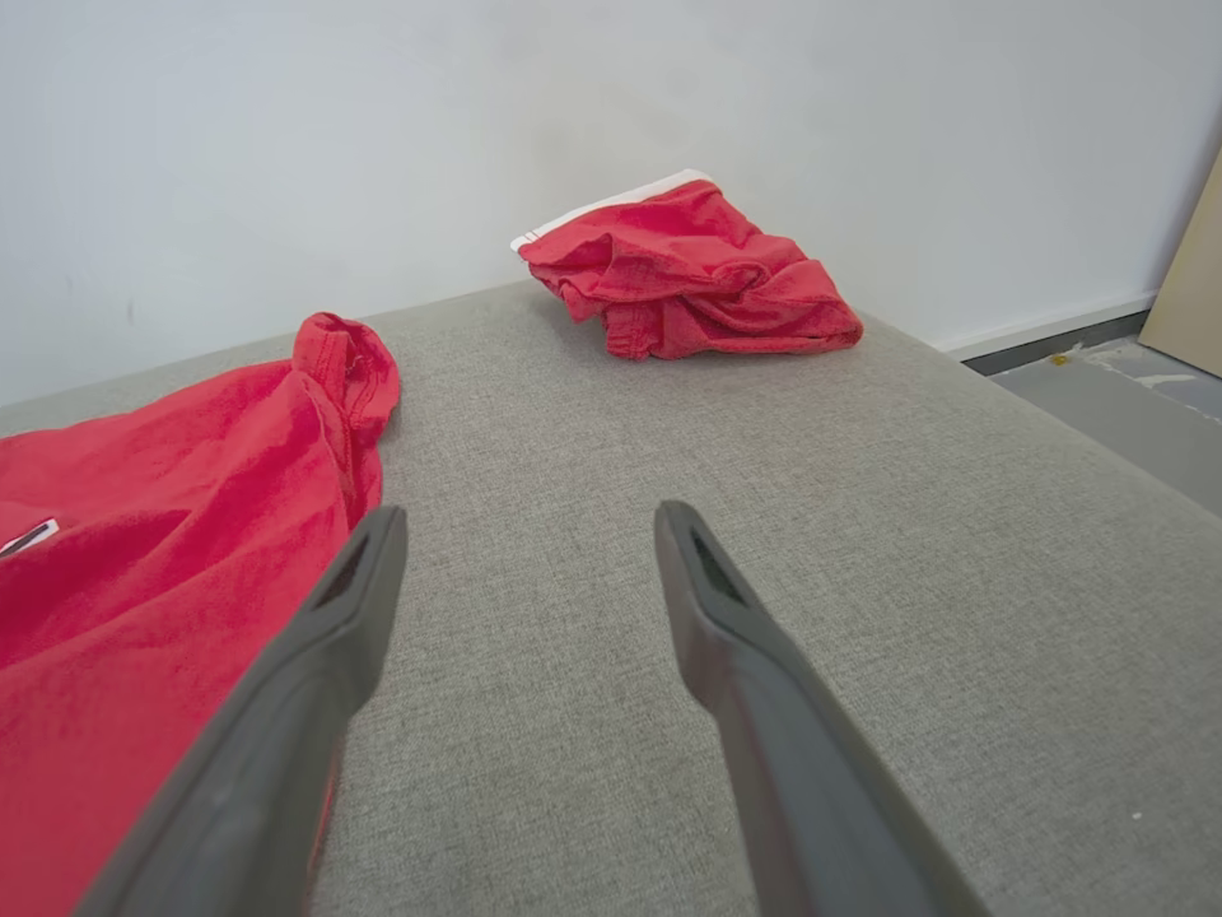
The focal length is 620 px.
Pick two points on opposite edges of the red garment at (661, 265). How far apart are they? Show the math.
Real size: about 16.2 cm
Edge pixels: (531, 271), (810, 259)
Apparent size = sqrt((810 - 531)^2 + (271 - 259)^2) = 279 px
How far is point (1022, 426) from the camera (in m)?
0.27
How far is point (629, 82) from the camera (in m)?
0.56
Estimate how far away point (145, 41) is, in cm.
45.0
